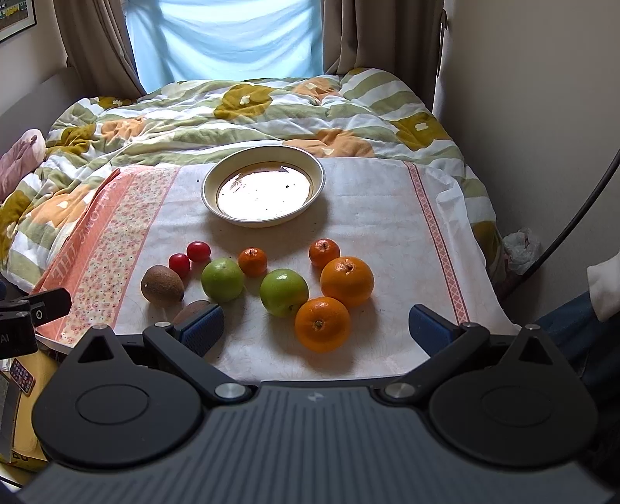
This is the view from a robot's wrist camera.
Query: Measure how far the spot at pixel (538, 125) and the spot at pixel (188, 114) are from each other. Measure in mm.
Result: 1281 mm.
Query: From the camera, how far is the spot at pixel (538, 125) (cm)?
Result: 63.2 cm.
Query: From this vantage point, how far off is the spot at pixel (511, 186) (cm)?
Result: 82.3 cm.
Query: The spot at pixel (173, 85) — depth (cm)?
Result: 122.5 cm.
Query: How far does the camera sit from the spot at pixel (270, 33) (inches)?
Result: 50.4 in.
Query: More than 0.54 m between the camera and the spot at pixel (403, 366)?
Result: Nope.
